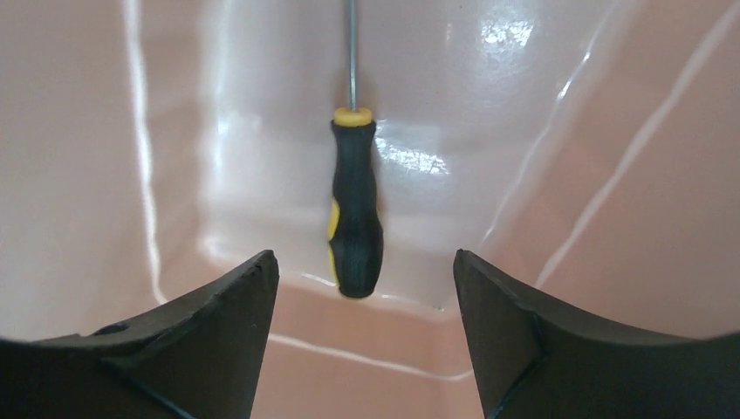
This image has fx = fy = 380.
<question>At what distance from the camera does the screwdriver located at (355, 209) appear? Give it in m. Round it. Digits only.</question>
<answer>0.19</answer>
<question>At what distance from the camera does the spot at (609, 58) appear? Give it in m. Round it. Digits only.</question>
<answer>0.16</answer>
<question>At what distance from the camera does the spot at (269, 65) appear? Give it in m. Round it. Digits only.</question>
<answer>0.17</answer>
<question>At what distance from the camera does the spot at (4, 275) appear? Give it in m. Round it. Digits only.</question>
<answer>0.11</answer>
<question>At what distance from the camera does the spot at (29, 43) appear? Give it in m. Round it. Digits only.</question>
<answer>0.10</answer>
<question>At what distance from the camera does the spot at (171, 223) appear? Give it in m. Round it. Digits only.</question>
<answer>0.19</answer>
